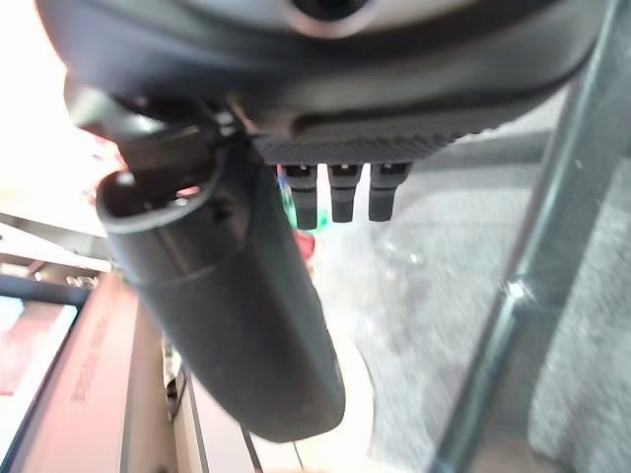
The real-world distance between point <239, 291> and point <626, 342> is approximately 26.4cm.
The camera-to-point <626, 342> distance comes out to 19.3cm.
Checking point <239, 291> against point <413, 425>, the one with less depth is point <239, 291>.
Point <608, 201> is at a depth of 21.9cm.
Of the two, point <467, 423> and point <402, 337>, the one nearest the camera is point <467, 423>.
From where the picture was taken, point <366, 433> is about 33.8cm away.
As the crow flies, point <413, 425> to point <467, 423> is 6.6cm.
